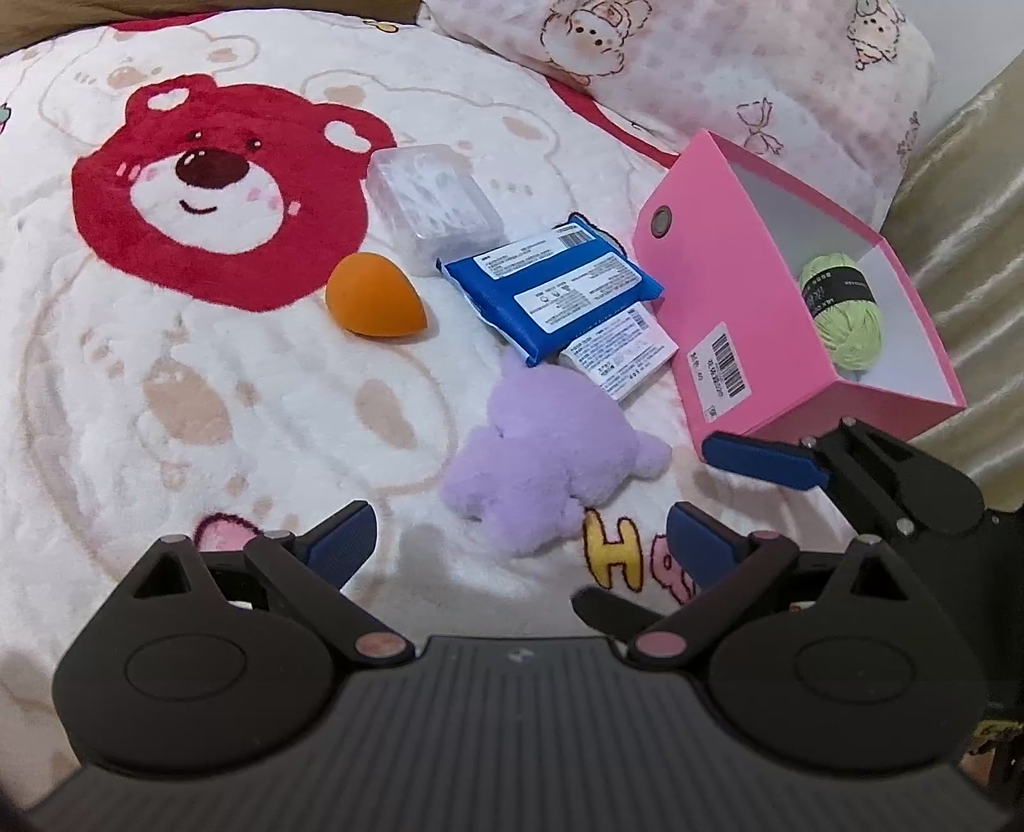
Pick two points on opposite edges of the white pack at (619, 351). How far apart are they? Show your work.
True size ≈ 4.1 cm
Endpoints: (599, 325), (644, 382)
Size in pixels = √((644 − 599)² + (382 − 325)²) = 73 px
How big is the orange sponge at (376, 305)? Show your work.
True size ≈ 4.2 cm
Endpoints: (376, 254), (376, 340)
Size in pixels = 340 − 254 = 86 px
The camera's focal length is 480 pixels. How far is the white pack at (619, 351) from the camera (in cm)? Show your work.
Depth = focal length × true size ÷ size in pixels = 480 × 4.1 ÷ 73 = 27.0 cm
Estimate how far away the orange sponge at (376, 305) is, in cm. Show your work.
Depth = focal length × true size ÷ size in pixels = 480 × 4.2 ÷ 86 = 23.4 cm
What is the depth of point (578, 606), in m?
0.20
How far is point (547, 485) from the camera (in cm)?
19.9
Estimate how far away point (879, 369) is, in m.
0.38
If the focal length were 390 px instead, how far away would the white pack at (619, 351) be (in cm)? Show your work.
Depth = focal length × true size ÷ size in pixels = 390 × 4.1 ÷ 73 = 21.9 cm
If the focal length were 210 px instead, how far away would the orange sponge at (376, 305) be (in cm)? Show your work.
Depth = focal length × true size ÷ size in pixels = 210 × 4.2 ÷ 86 = 10.3 cm
